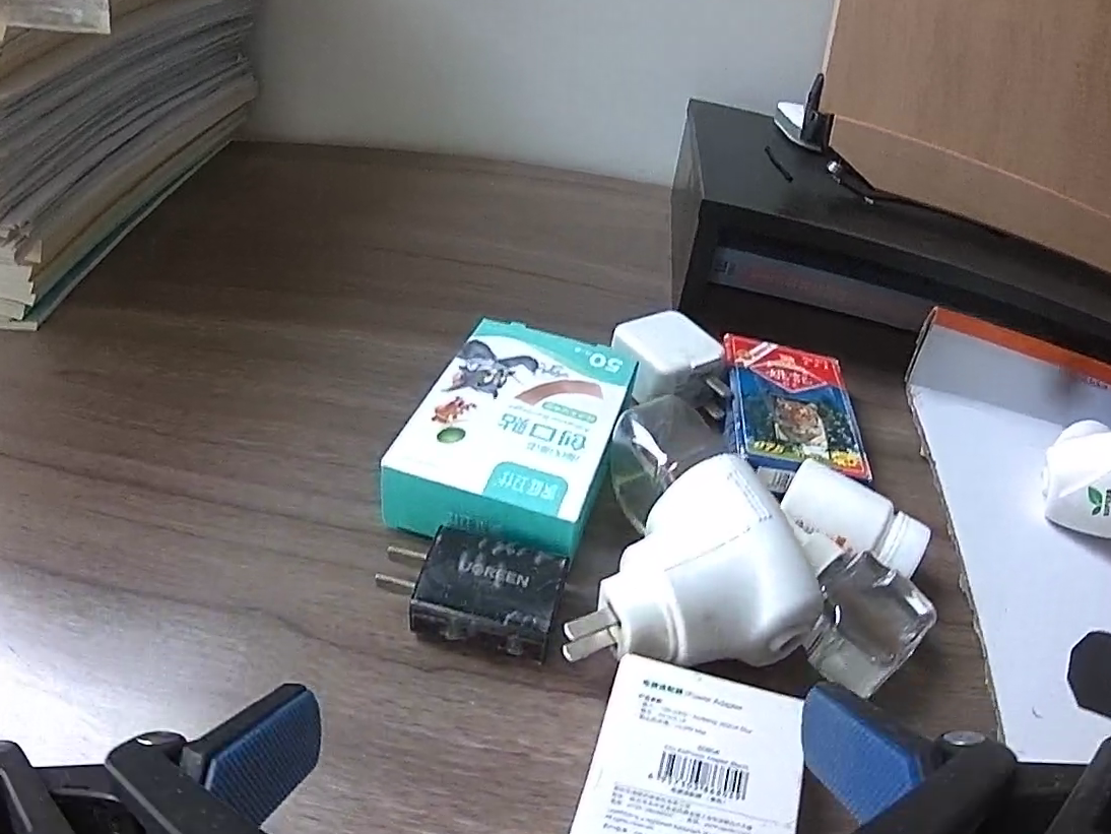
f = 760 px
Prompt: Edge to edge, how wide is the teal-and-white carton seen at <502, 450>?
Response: Around 72 mm.

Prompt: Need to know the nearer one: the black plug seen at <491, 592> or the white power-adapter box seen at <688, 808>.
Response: The white power-adapter box.

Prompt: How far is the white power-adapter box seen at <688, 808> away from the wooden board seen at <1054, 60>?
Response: Around 446 mm.

